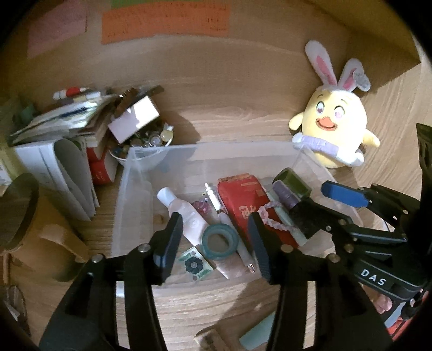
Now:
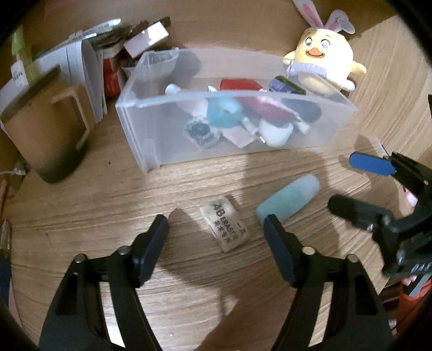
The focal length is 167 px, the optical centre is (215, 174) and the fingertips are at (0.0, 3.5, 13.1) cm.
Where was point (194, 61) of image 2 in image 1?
[188, 151]
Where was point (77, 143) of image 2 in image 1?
[74, 259]
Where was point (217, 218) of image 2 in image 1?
[207, 345]
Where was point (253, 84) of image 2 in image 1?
[254, 189]
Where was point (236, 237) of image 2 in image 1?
out of view
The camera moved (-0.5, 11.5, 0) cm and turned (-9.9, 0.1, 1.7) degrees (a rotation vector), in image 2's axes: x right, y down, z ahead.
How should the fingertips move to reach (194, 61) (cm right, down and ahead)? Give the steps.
Match in image 1: (188, 151)
Lens distortion: too large to triangulate
Depth by eye ≈ 20.6 cm
Right of the camera ≈ -3.1 cm
Down from the camera ≈ -17.0 cm
From the fingertips = (right, down, depth) − fingertips = (-3.1, -17.0, 20.6) − (0.0, 3.5, 13.1) = (-3.1, -20.5, 7.5) cm
Is that point where the fingertips would close? no
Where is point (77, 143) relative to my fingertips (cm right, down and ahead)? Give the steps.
Match in image 1: (74, 259)
Lens distortion: too large to triangulate
Depth by eye ≈ 13.8 cm
Right of the camera ≈ -15.8 cm
Down from the camera ≈ -3.6 cm
From the fingertips = (right, down, depth) − fingertips = (-15.8, -3.6, 13.8) − (0.0, 3.5, 13.1) = (-15.8, -7.1, 0.7) cm
Is that point where the fingertips would close? no
